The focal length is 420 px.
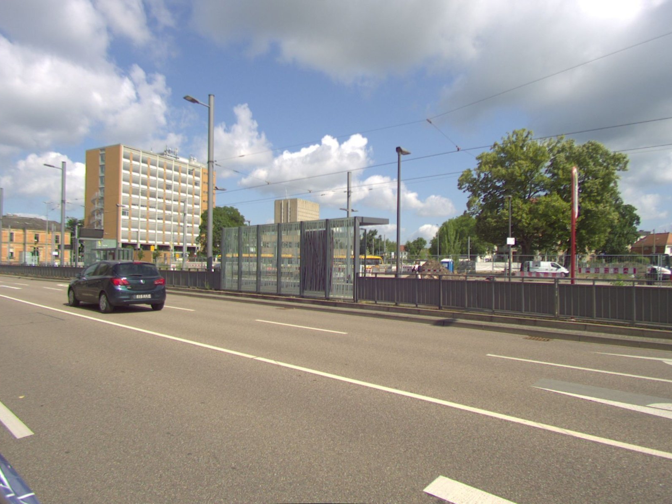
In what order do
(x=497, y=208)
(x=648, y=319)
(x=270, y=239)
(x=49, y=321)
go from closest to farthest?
1. (x=648, y=319)
2. (x=49, y=321)
3. (x=270, y=239)
4. (x=497, y=208)

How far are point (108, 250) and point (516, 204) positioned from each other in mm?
55895

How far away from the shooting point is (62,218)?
31767 mm

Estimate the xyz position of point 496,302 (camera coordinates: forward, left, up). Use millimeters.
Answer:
(10515, -3974, -1217)

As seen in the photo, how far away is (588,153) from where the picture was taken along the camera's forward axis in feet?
201

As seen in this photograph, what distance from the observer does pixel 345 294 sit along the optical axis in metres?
13.4

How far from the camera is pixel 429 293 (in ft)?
38.3

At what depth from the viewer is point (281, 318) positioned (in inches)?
463

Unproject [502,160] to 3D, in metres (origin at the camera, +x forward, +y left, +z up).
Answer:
(64.05, -25.12, 13.50)

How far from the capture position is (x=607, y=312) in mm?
9019

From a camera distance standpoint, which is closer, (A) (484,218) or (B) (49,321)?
(B) (49,321)

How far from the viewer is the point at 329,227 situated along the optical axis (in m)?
14.0

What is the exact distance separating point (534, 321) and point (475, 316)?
1.37 metres

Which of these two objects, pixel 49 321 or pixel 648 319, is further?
pixel 49 321

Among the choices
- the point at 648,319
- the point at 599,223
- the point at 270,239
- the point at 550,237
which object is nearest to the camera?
the point at 648,319

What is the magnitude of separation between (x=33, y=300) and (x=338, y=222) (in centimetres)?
1218

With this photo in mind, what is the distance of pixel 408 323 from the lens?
11.2 m

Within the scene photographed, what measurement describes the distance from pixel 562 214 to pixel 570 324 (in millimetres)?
52006

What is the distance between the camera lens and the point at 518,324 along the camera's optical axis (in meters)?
10.0

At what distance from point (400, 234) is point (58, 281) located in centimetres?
2937

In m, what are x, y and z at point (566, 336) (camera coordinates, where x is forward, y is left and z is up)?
(8.96, -4.85, -1.72)

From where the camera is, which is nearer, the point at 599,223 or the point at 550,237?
the point at 599,223

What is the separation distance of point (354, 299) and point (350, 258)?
4.17 ft
